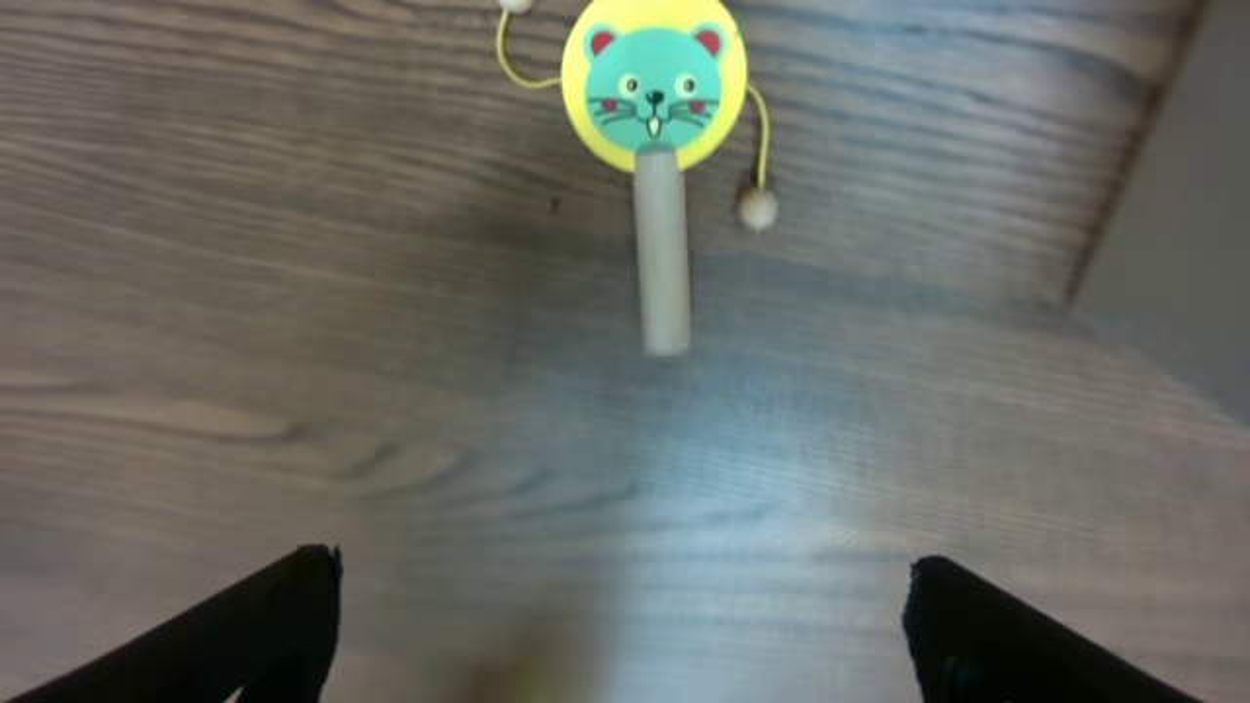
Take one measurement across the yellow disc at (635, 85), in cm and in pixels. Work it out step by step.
Actual size ≈ 4.9 cm
Edge pixels: (563, 85), (745, 85)
Size in pixels = 745 - 563 = 182 px
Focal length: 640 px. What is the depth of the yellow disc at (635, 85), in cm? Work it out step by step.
Distance = focal length * actual size / size in pixels = 640 * 4.9 / 182 = 17.2 cm
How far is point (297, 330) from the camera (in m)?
0.23
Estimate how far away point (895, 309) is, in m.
0.20
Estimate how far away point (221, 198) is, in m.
0.21
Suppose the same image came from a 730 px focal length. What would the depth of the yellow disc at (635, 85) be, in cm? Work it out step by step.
Distance = focal length * actual size / size in pixels = 730 * 4.9 / 182 = 19.7 cm
